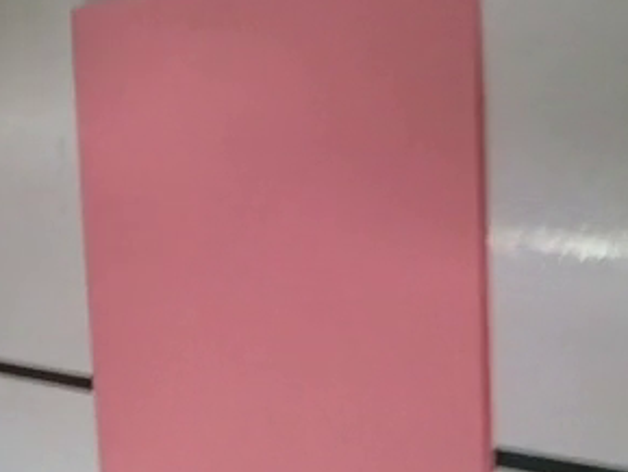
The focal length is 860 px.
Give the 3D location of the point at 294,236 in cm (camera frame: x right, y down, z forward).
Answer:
(-0.4, 0.0, 17.2)

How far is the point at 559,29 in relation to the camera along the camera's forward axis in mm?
142

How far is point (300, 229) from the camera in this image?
171 mm

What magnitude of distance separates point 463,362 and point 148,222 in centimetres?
7.8

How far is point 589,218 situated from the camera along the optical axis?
0.142 meters

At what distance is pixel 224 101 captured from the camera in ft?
0.585

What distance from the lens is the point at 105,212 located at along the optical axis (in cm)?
19.9

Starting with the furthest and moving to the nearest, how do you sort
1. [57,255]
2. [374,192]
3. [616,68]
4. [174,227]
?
[57,255]
[174,227]
[374,192]
[616,68]

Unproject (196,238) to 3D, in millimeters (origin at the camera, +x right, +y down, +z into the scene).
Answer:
(-25, 0, 185)

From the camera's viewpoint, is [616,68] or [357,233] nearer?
[616,68]

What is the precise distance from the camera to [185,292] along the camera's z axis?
7.39 inches

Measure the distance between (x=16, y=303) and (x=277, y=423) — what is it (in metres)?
0.082

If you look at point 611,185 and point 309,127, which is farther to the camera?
point 309,127

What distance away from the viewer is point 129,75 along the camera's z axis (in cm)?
19.2

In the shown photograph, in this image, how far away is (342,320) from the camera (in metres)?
0.168

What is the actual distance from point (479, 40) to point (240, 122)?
2.09 inches

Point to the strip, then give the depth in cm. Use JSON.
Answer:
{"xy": [292, 288], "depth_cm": 17.3}

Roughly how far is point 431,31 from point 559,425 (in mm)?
72
